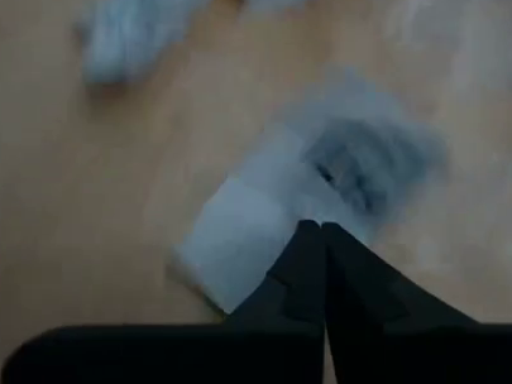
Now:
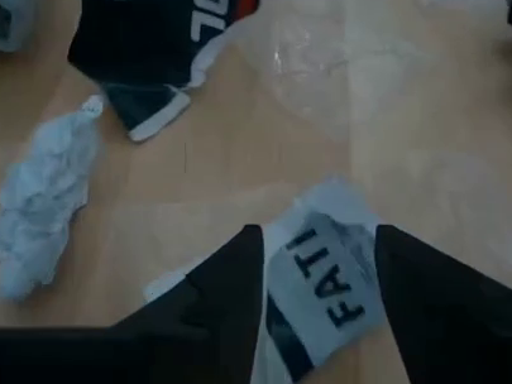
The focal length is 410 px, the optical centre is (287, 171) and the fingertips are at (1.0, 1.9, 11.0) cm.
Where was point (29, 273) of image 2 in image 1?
[123, 59]
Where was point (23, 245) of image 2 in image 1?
[128, 27]
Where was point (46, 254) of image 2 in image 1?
[140, 50]
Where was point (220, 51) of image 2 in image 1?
out of view
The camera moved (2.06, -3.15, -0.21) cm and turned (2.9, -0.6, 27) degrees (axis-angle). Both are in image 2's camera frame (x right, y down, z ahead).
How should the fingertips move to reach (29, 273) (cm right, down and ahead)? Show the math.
In image 1: (123, 59)
Lens distortion: small
With the camera's turn undone = (123, 59) rotated by (-2.9, 0.6, -27) degrees = (101, 165)
Disparity in y = 165 - 273 = -108 px
Pixels from centre = 165 - 171 = -6 px
Depth = (focal length * move down - pixels from centre * move ahead) / disparity = (410 * (-3.15) - (-6) * (-0.21)) / (-108) = (-1291.5 - 1.26) / (-108) = -1292.76 / (-108) = 12.0 cm
Right of the camera = (x - centre x) * depth / focal length = (29 - 287) * 12.0 / 410 = -7.6 cm
Down from the camera = (y - centre y) * depth / focal length = (273 - 171) * 12.0 / 410 = 3.0 cm
From the fingertips = (right, down, depth) - fingertips = (-7.6, 3.0, 12.0) - (1.0, 1.9, 11.0) = (-8.6, 1.1, 1.0) cm
Would the fingertips close on that exact spot? no
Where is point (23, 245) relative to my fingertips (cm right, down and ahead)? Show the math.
In image 1: (128, 27)
Lens distortion: small
With the camera's turn undone = (128, 27) rotated by (-2.9, 0.6, -27) degrees = (92, 135)
Disparity in y = 135 - 245 = -110 px
Pixels from centre = 135 - 171 = -36 px
Depth = (focal length * move down - pixels from centre * move ahead) / disparity = (410 * (-3.15) - (-36) * (-0.21)) / (-110) = (-1291.5 - 7.56) / (-110) = -1299.06 / (-110) = 11.8 cm
Right of the camera = (x - centre x) * depth / focal length = (23 - 287) * 11.8 / 410 = -7.6 cm
Down from the camera = (y - centre y) * depth / focal length = (245 - 171) * 11.8 / 410 = 2.1 cm
From the fingertips = (right, down, depth) - fingertips = (-7.6, 2.1, 11.8) - (1.0, 1.9, 11.0) = (-8.6, 0.2, 0.8) cm
Would the fingertips close on that exact spot? no
